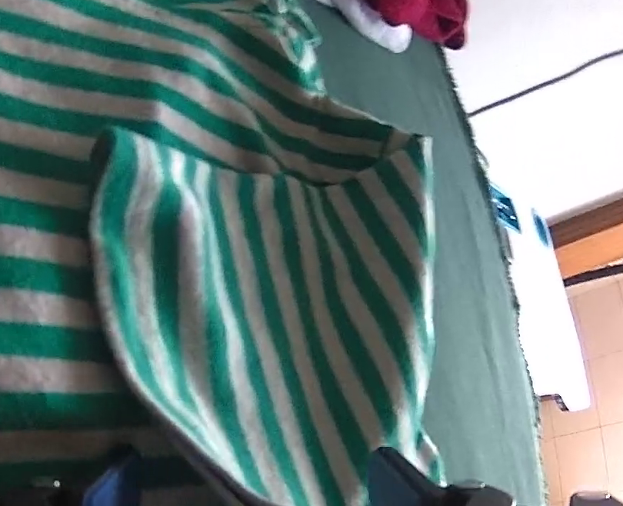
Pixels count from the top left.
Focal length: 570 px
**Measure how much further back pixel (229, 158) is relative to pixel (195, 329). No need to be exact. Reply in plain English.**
Just about 5 cm.

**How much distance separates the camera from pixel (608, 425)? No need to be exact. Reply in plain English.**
The depth is 232 cm.

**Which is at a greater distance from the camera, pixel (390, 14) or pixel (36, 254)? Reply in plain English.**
Pixel (390, 14) is the farther one.

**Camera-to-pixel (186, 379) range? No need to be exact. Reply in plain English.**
About 16 cm from the camera.

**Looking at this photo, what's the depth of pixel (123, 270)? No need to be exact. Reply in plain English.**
Roughly 16 cm from the viewpoint.

